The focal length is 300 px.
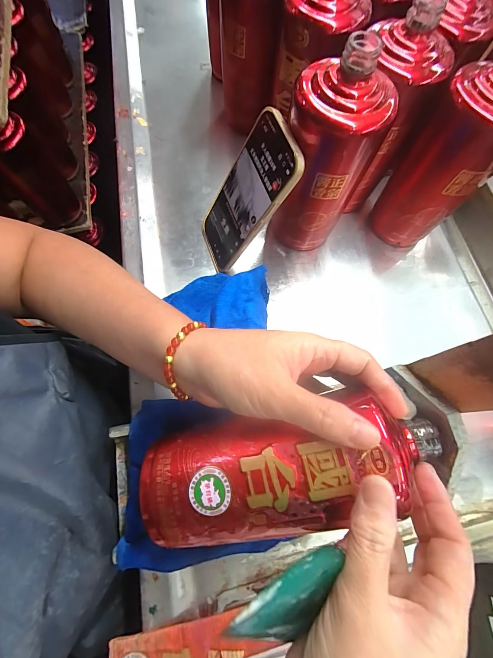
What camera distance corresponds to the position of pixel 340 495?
17.1 cm

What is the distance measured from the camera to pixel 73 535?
8.96 inches

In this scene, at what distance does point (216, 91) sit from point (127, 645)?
0.68 m

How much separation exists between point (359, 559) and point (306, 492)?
3.9cm

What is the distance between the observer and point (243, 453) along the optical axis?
0.628ft

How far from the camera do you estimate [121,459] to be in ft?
0.91

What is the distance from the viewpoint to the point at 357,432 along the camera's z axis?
6.42 inches

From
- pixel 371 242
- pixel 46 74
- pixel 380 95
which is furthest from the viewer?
pixel 46 74

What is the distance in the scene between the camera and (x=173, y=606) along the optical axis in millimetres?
260

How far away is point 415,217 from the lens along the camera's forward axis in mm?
325

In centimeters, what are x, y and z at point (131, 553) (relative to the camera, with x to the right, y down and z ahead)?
(-8.6, 16.6, 22.8)

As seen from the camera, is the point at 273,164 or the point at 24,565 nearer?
the point at 24,565

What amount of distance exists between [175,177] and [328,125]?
0.24 m

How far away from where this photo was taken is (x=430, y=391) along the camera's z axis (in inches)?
8.21

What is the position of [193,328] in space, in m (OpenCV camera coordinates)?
(-0.038, -0.001, 0.210)

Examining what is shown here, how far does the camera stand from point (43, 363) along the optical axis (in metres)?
0.23

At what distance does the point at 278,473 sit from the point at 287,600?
0.06 metres

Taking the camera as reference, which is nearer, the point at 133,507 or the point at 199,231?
the point at 133,507

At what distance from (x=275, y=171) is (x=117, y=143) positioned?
0.27m

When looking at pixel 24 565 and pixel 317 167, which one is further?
pixel 317 167

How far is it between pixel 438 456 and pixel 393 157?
0.29m

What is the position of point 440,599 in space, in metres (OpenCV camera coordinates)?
(0.096, 0.133, 0.150)

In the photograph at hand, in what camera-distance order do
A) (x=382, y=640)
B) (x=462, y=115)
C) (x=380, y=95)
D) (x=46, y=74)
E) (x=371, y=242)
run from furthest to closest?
(x=46, y=74) → (x=371, y=242) → (x=462, y=115) → (x=380, y=95) → (x=382, y=640)
